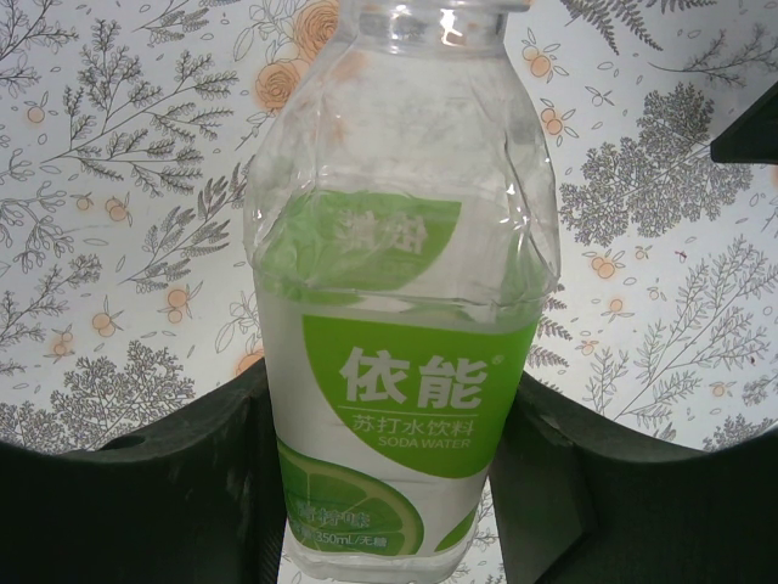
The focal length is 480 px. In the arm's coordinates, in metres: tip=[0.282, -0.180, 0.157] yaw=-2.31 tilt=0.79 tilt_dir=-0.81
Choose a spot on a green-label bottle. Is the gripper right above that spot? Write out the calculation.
Green-label bottle: at (401, 304)
Where the gripper would land: (388, 353)
Offset right in the picture ≈ -0.001 m
Offset up in the picture ≈ 0.021 m
Picture right, in the arm's axes = (cos(yaw), sin(yaw)) = (cos(-2.31), sin(-2.31)) = (-0.674, -0.739)
Picture up, in the arm's axes = (-sin(yaw), cos(yaw)) = (0.739, -0.674)
Move = offset right × picture right + offset up × picture up = -0.001 × (-0.674, -0.739) + 0.021 × (0.739, -0.674) = (0.016, -0.013) m
Target = tip + move = (0.282, -0.180) + (0.016, -0.013) = (0.298, -0.193) m
Distance to move = √(0.016² + (-0.013)²) = 0.021 m
Lined up (within 0.02 m)? 0.021 ≥ 0.02, so no
